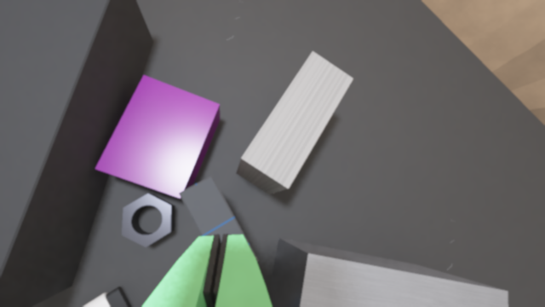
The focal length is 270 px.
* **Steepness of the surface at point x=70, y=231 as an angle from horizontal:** 90 deg
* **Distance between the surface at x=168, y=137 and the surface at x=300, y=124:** 9.3 cm
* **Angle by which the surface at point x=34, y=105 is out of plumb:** 90 deg
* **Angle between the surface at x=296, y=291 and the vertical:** 0 deg
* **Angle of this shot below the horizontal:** 75 deg
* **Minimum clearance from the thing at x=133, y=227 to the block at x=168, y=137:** 0.4 cm
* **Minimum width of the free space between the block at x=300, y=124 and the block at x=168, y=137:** 2.9 cm
